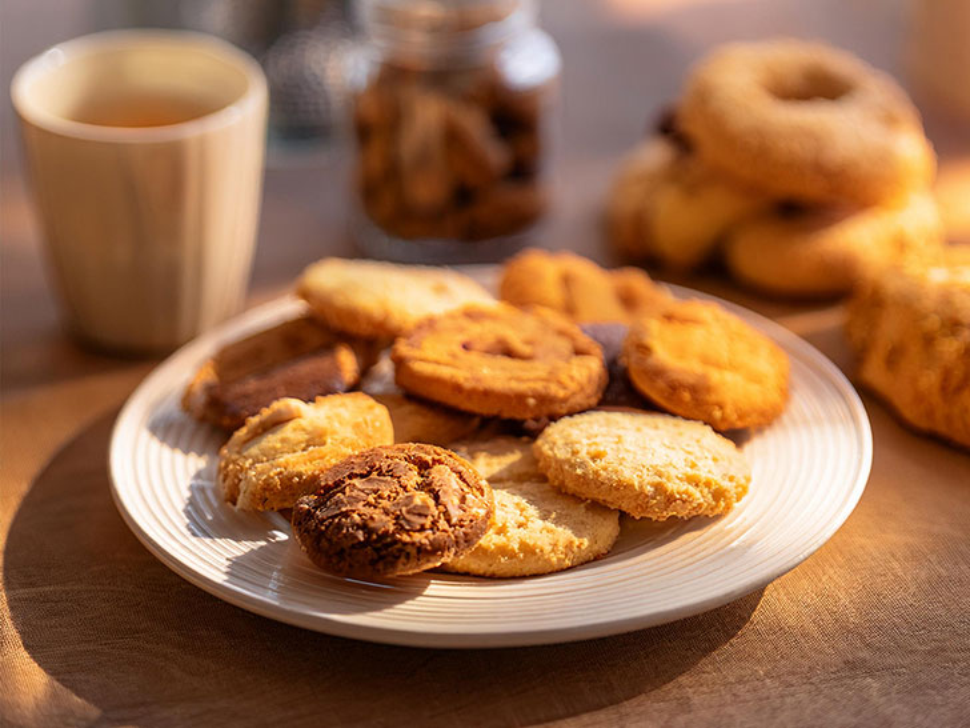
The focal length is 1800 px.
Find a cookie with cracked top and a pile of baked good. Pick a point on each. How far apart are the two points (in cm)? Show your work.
Cookie with cracked top: at (502, 362), depth ≈ 54.2 cm
Pile of baked good: at (486, 416), depth ≈ 54.4 cm
Offset in the image plane ≈ 1.7 cm
Depth offset = 54.4 - 54.2 = 0.2 cm
Total distance = √(offset in the image plane² + depth offset²) = √(1.7² + 0.2²) = 1.7 cm
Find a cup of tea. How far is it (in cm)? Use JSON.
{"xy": [144, 180], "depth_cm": 60.5}
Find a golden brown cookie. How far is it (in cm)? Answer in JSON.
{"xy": [645, 463], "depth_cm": 50.4}
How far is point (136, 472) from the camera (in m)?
0.53
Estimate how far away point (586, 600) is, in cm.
47.9
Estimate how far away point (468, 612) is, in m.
0.47
